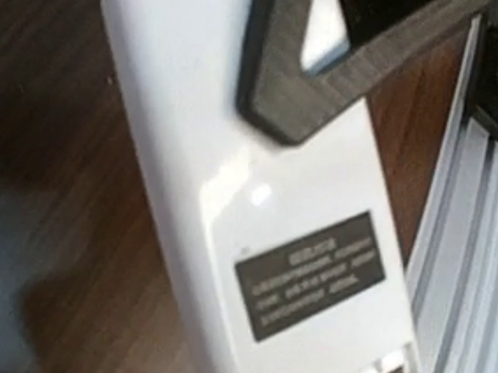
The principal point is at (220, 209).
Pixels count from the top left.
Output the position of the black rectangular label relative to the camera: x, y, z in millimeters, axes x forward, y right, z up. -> (124, 21, -13)
